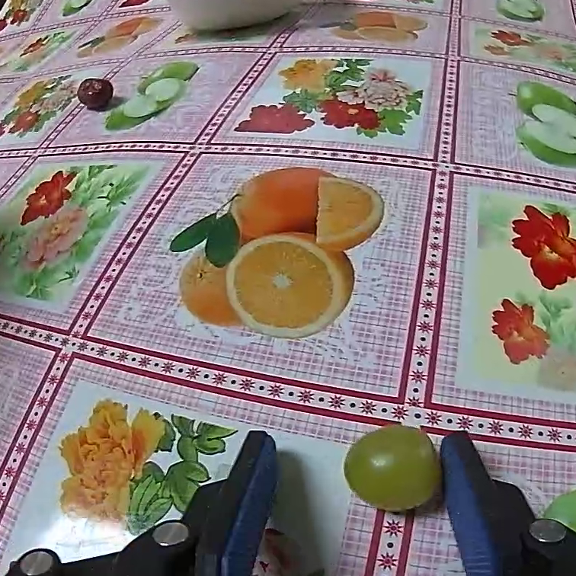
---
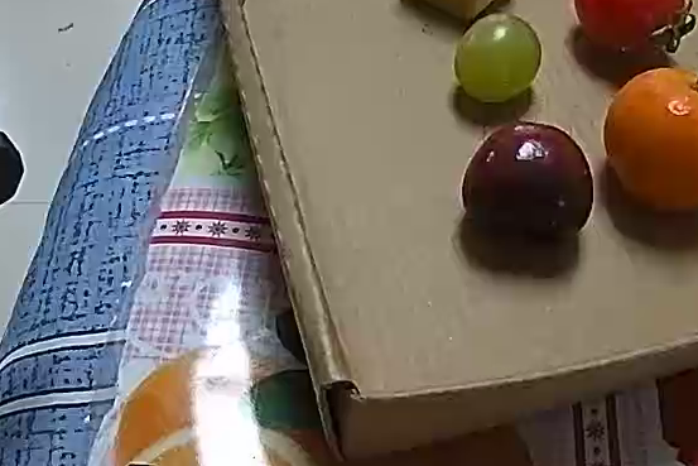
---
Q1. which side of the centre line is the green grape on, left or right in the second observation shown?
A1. right

